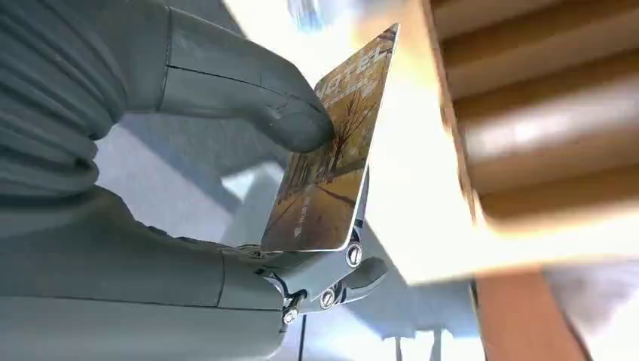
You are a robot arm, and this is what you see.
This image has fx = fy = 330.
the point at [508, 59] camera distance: 15 cm
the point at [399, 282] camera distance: 241 cm
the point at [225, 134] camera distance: 138 cm
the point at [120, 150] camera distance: 148 cm
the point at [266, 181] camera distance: 143 cm
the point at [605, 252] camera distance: 45 cm
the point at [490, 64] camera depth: 15 cm
